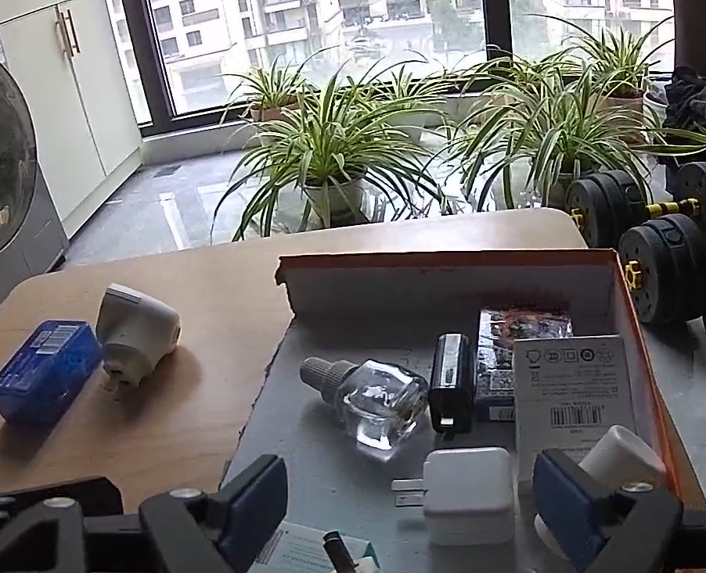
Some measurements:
Any white charger in view? Answer yes or no.
=> Yes.
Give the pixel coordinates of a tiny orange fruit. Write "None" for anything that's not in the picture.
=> None
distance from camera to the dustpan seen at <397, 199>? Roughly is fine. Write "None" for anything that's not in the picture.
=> None
